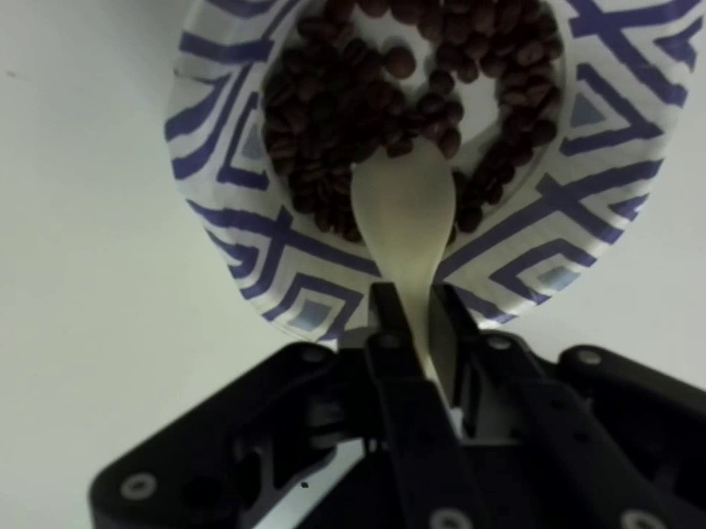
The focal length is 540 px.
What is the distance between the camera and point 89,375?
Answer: 22.0 centimeters.
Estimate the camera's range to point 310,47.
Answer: 15.5 centimeters.
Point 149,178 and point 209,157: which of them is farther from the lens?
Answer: Point 149,178.
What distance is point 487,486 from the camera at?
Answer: 8.7 centimeters.
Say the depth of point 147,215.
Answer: 18.4 centimeters.
